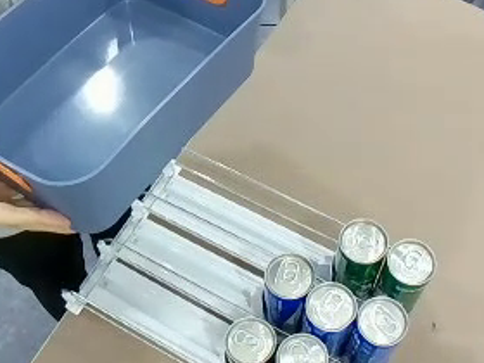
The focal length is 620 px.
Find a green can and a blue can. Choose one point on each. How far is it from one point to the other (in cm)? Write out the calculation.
Green can: at (363, 242), depth: about 63.2 cm
Blue can: at (382, 317), depth: about 59.6 cm
Offset in the image plane: about 7.4 cm
Depth offset = 63.2 - 59.6 = 3.6 cm
Distance = sqrt(offset in the image plane^2 + depth offset^2) = sqrt(7.4^2 + 3.6^2) = 8.2 cm
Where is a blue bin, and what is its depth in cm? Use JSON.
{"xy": [94, 80], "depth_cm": 61.5}
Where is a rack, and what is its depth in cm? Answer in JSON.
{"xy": [178, 273], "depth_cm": 77.8}
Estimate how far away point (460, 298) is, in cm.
74.8
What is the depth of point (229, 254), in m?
0.788
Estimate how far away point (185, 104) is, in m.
0.516
